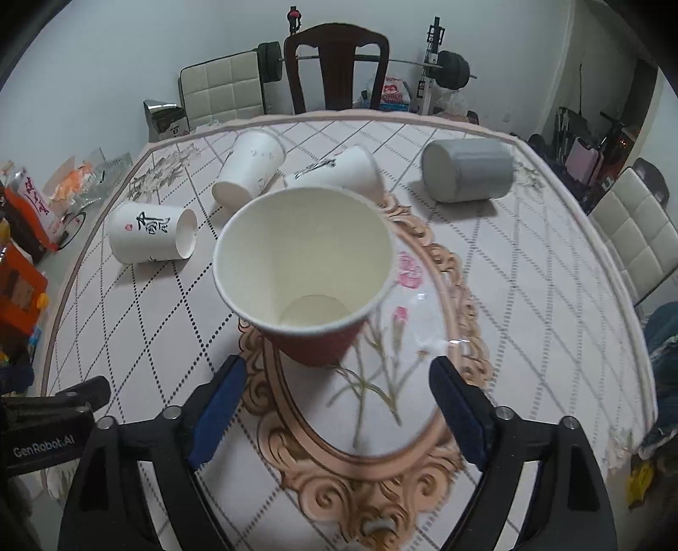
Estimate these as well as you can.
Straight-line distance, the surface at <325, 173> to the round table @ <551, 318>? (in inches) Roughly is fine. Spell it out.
Eleven inches.
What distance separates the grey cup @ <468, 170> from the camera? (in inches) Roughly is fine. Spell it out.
Nine inches.
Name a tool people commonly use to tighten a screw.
A screwdriver
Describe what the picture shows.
An open black gripper reaches over a table with a patterned cloth, where one cup stands upright and several others lie on their sides, with chairs and a barbell in the background.
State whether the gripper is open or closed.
The gripper is open.
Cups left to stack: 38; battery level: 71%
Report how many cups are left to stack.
38 cups
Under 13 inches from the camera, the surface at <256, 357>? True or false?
True.
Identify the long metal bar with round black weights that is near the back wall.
It is a barbell.
